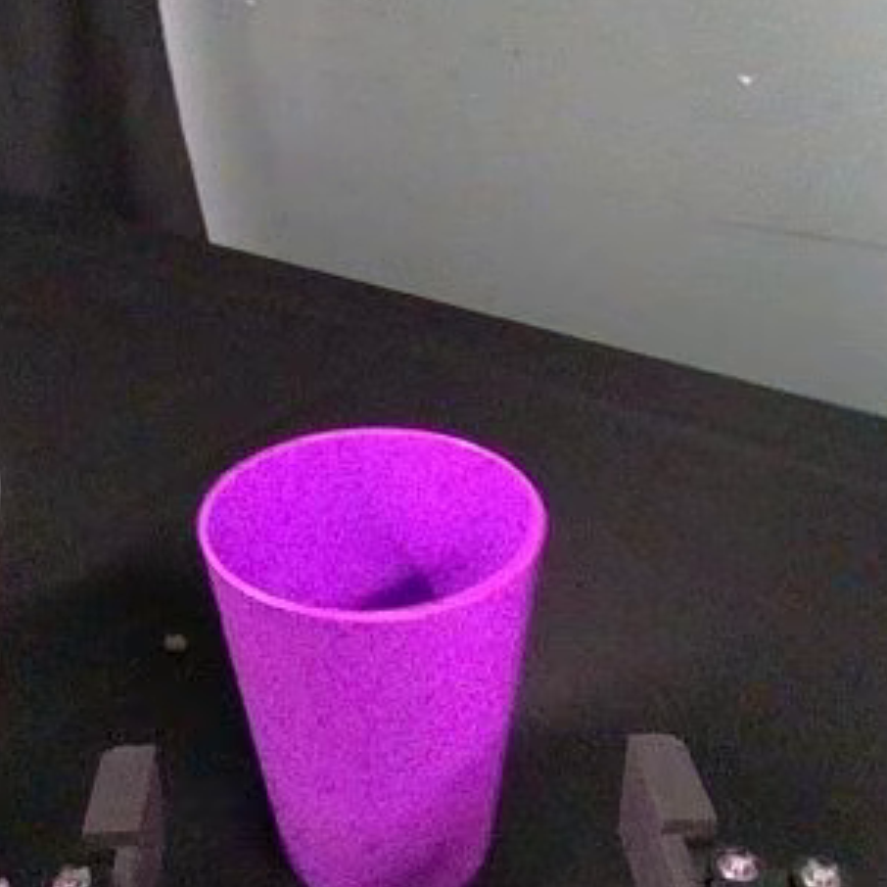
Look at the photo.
The physical width of the cup at (368, 556) comes out to 5.5 cm.
The estimated length of the cup at (368, 556) is 9.8 cm.
